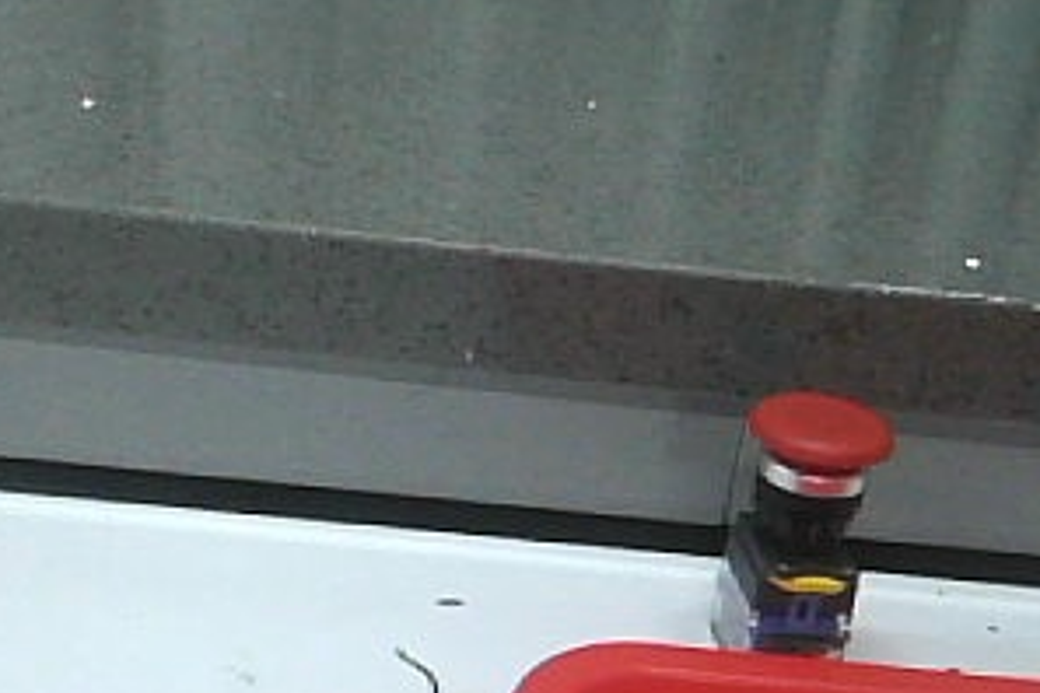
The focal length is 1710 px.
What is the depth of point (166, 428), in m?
0.547
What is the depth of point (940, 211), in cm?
59.8
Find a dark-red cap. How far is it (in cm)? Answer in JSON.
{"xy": [814, 428], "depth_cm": 46.3}
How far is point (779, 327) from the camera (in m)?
0.520
